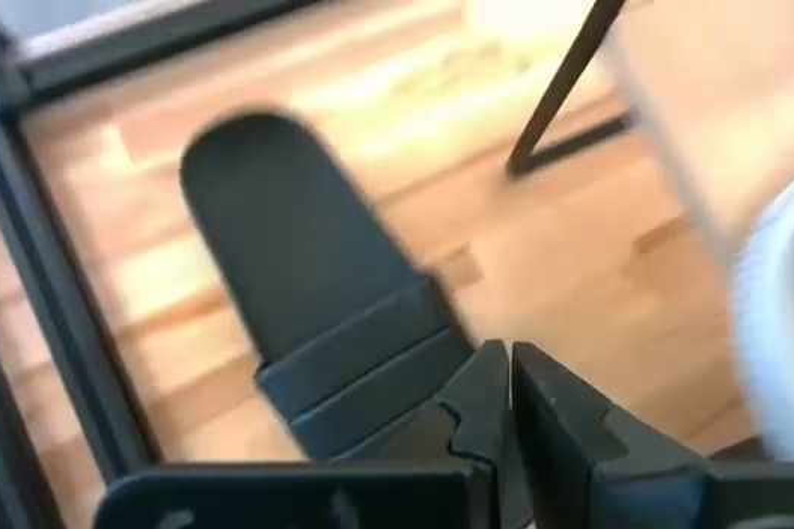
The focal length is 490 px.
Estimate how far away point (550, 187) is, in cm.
33.8
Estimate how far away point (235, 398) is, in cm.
27.8
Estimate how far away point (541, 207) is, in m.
0.33
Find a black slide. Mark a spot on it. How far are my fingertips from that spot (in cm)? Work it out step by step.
Where the fingertips would meet: at (510, 361), depth ~ 11.0 cm
Black slide: at (362, 345), depth ~ 27.1 cm
Forward = object depth - fingertip depth = 27.1 - 11.0 = 16.1 cm
Right of the fingertips ~ -6.7 cm
Down from the fingertips ~ 2.0 cm
Total distance = sqrt(forward**2 + right**2 + down**2) = sqrt(16.1**2 + (-6.7)**2 + 2.0**2) = 17.6 cm
